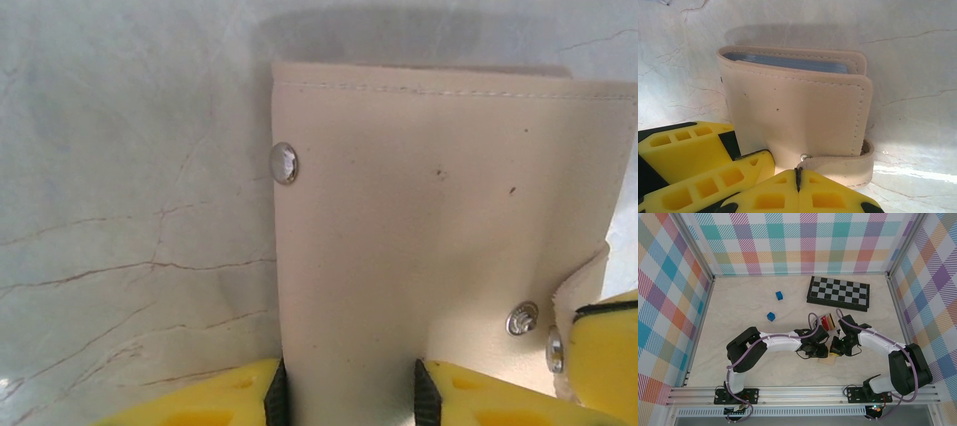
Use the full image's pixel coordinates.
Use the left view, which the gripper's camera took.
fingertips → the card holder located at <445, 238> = 0.04m
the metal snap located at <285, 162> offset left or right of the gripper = 0.01m left
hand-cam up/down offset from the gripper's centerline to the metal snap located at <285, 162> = 0.05m up
